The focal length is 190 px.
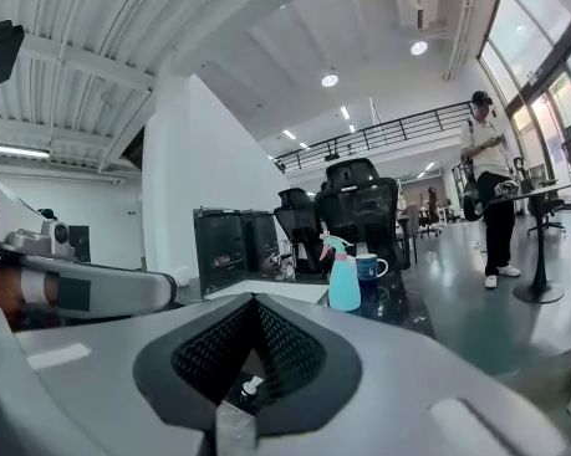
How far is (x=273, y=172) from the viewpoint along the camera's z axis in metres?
4.274

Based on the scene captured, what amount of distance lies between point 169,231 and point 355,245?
1.248 m

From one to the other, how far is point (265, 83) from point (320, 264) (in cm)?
580.4

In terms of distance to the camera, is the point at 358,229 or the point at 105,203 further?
the point at 105,203

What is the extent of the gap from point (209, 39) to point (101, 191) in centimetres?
397.9

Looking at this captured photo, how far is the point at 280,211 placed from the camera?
1.815 metres

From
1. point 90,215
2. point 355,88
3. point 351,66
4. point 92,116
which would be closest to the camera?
point 92,116

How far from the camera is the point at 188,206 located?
1.299 meters

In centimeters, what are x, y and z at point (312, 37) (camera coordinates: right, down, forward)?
(88.7, -479.7, 343.0)

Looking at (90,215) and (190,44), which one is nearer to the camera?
(190,44)

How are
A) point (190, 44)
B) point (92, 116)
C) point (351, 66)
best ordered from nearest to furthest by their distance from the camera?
point (190, 44) → point (92, 116) → point (351, 66)

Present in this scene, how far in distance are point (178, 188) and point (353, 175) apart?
47.72 inches

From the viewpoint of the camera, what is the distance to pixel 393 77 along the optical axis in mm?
4378

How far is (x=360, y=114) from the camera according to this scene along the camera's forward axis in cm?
566.7

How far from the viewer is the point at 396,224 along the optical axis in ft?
3.642

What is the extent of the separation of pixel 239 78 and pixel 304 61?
2.000 m

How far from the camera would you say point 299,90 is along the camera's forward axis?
5166 mm

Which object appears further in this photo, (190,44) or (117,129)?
(117,129)

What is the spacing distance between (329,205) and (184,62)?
1.743 meters

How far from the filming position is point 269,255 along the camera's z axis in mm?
2517

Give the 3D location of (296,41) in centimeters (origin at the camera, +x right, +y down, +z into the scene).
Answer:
(46.3, -477.4, 352.7)

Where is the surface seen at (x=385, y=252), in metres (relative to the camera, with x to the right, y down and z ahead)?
(0.636, 0.166, 1.162)

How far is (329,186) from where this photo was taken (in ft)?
4.091
